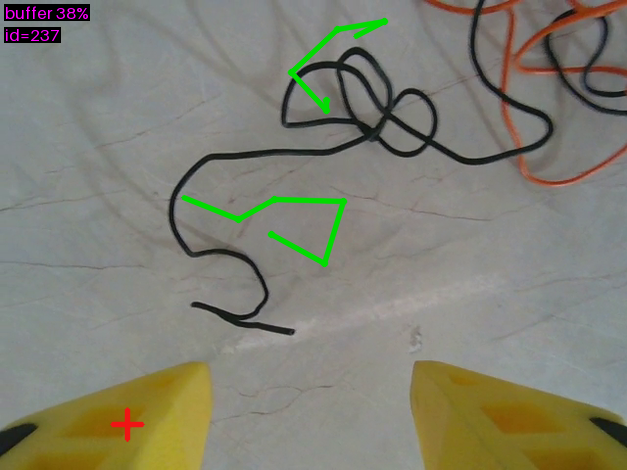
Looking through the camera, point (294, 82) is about 12.3 centimeters away.
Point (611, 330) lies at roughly 15.7 centimeters from the camera.
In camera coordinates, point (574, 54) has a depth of 12.9 centimeters.
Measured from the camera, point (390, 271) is 14.2 centimeters away.
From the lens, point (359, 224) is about 13.6 centimeters away.
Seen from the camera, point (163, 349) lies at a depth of 14.1 centimeters.
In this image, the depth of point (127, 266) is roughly 13.3 centimeters.
